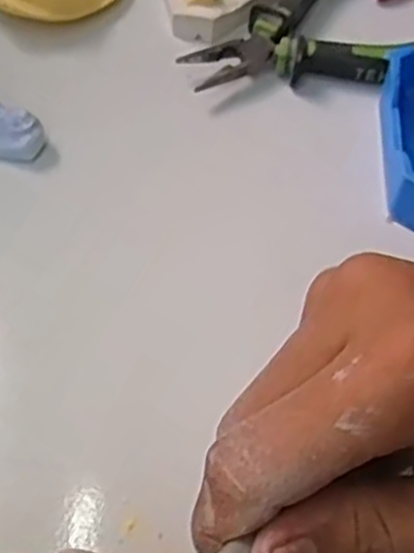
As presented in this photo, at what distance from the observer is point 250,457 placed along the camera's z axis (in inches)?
7.29

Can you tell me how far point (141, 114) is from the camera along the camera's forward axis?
1.143 ft

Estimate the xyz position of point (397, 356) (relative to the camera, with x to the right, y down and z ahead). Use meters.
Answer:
(0.044, 0.019, 0.181)

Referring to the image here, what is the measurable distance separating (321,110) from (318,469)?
207 mm

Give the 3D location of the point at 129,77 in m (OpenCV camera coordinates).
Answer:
(-0.034, -0.086, 0.354)

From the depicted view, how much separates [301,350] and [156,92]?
178 millimetres

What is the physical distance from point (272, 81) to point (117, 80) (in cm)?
6.8

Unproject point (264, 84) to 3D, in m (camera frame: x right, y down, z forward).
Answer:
(0.025, -0.084, 0.356)

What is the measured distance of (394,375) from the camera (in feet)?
0.590

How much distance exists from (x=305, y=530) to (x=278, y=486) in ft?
0.055

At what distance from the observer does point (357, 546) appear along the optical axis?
0.192 metres

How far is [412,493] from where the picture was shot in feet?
0.650

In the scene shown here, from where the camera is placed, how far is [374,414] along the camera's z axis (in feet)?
0.589

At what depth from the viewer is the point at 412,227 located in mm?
320

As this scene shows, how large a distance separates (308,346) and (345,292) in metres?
0.017

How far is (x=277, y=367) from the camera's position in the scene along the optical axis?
21.3 centimetres

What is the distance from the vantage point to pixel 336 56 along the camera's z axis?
1.150 feet

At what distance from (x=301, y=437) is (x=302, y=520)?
0.078 ft
